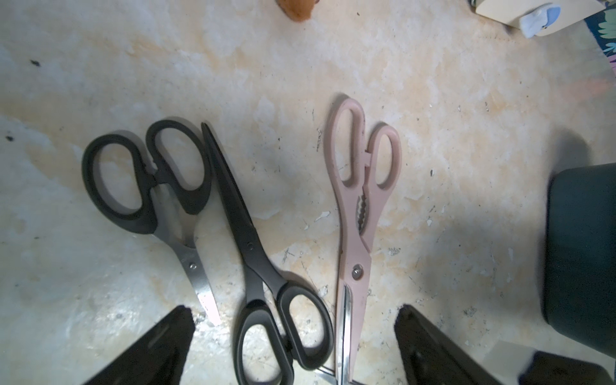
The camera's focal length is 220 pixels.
[request] Estimate the real-world distance between the point at (x=314, y=290) and the point at (x=398, y=204). Give it in centimeters. Roughly is fine. Leave out the unit.
[reply] 10
[request] Give the depth of the point at (x=70, y=44) relative to the camera. Give it in centimeters. Roughly is fine. Leave out the unit.
[reply] 11
[request] how far away is the point at (x=83, y=308) from the camera in this shot
Give it in centimeters. Roughly is fine. Leave out the unit.
[reply] 11
